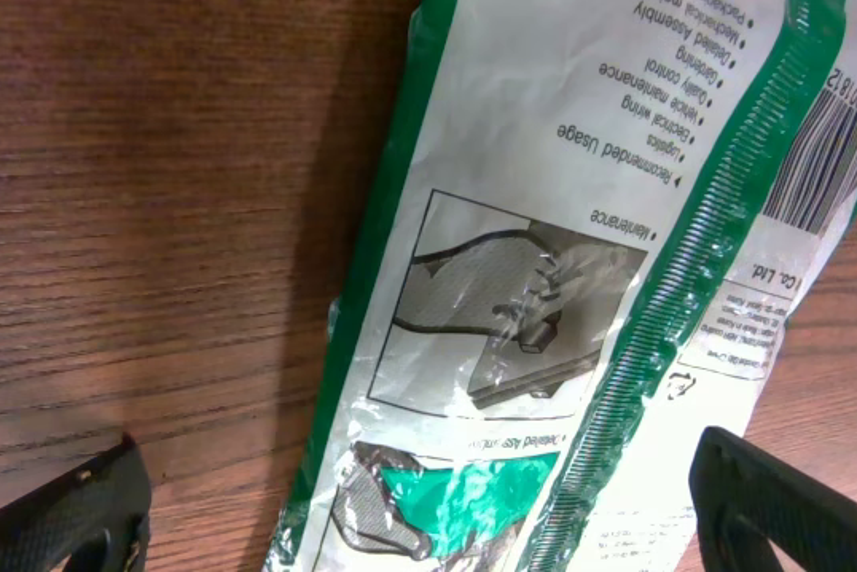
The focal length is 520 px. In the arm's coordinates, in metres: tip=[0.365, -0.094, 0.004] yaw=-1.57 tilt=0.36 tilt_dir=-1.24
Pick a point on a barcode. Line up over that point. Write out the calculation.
Barcode: at (833, 133)
Spot straight below the gripper: (393, 457)
Offset right in the image ≈ 0.101 m
Offset up in the image ≈ 0.059 m
Image right, in the arm's axes = (cos(yaw), sin(yaw)) = (cos(-1.57), sin(-1.57)) = (0.001, -1.000)
Image up, in the arm's axes = (-sin(yaw), cos(yaw)) = (1.000, 0.001)
Move = offset right · image right + offset up · image up = 0.101 · (0.001, -1.000) + 0.059 · (1.000, 0.001) = (0.059, -0.101) m
New position = tip + move = (0.365, -0.094) + (0.059, -0.101) = (0.424, -0.195) m
Distance to move = √(0.059² + (-0.101)²) = 0.117 m
Lined up before the move (within 0.02 m)? 0.117 ≥ 0.02, so no
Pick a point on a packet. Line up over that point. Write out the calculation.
Packet: at (563, 301)
Spot straight below the gripper: (393, 457)
Offset right in the image ≈ 0.034 m
Offset up in the image ≈ 0.028 m
Image right, in the arm's axes = (cos(yaw), sin(yaw)) = (cos(-1.57), sin(-1.57)) = (0.001, -1.000)
Image up, in the arm's axes = (-sin(yaw), cos(yaw)) = (1.000, 0.001)
Move = offset right · image right + offset up · image up = 0.034 · (0.001, -1.000) + 0.028 · (1.000, 0.001) = (0.028, -0.034) m
New position = tip + move = (0.365, -0.094) + (0.028, -0.034) = (0.393, -0.128) m
Distance to move = √(0.028² + (-0.034)²) = 0.044 m
Lined up before the move (within 0.02 m)? 0.044 ≥ 0.02, so no
